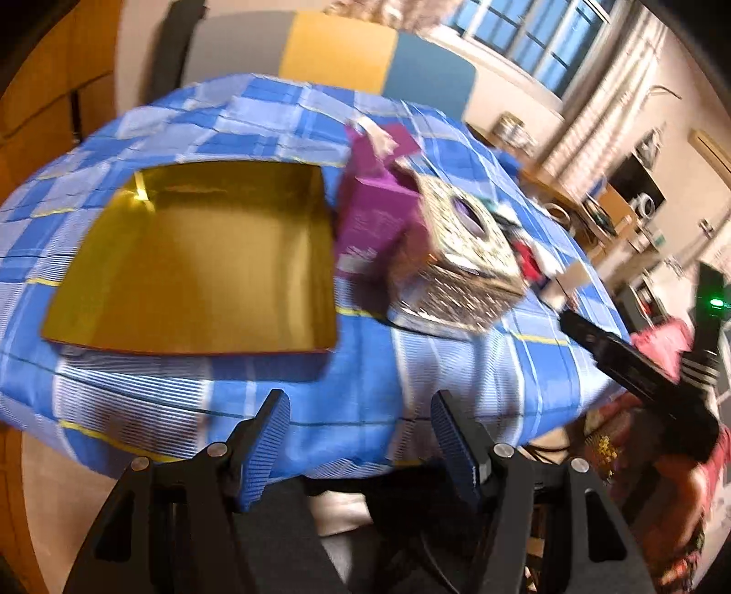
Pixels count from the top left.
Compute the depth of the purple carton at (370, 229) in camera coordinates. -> The depth is 24.3 centimetres.
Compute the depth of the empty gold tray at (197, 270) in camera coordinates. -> The depth is 25.7 centimetres.
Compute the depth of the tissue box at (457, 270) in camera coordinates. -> The depth is 21.6 centimetres.
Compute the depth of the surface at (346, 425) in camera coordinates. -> The depth is 21.6 centimetres.
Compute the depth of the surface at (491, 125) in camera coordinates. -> The depth is 116.9 centimetres.
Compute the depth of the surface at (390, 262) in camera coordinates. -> The depth is 27.4 centimetres.
